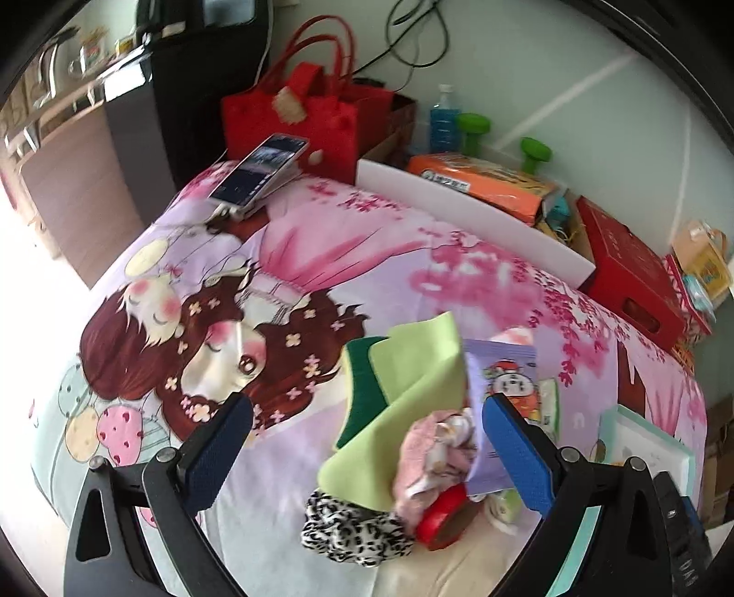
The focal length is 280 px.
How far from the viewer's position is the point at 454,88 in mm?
450

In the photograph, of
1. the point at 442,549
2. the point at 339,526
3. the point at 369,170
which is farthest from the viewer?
the point at 369,170

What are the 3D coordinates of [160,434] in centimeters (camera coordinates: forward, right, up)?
(18.1, -17.7, -10.2)

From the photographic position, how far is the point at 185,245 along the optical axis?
0.909 ft

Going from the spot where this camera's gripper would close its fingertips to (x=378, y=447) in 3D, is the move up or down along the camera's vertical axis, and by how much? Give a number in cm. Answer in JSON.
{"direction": "down", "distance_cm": 4.8}

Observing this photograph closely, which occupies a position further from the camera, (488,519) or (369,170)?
(369,170)

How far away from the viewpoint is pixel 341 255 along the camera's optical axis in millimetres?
312

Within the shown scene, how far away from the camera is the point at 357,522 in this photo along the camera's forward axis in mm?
139

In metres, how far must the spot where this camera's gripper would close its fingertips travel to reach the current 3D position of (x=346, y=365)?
0.09

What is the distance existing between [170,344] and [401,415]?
0.721 ft

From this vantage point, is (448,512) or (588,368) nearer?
(448,512)

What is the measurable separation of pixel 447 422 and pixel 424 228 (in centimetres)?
26.4

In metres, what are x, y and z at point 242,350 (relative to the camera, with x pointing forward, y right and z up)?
(0.235, -0.110, -0.031)

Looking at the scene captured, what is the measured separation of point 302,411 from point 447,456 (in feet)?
0.38

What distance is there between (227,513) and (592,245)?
665mm

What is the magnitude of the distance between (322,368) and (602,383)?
0.34 metres

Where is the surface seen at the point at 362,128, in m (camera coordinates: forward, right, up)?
(0.361, -0.005, 0.286)

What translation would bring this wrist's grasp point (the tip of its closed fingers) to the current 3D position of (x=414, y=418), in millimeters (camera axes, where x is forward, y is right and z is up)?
(46, 32, -32)

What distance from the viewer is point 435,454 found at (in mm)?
156

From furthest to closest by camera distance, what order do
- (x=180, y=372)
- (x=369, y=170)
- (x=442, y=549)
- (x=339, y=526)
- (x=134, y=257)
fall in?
(x=369, y=170)
(x=134, y=257)
(x=180, y=372)
(x=442, y=549)
(x=339, y=526)

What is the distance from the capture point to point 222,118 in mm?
391

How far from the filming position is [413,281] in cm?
30.3

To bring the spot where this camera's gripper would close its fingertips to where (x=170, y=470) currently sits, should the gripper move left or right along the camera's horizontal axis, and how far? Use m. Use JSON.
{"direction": "left", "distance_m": 0.054}

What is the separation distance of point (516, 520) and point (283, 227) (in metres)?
0.40

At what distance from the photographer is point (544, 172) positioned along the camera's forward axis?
50.4cm

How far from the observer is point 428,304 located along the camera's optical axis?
288 millimetres

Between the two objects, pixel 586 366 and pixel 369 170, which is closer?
pixel 586 366
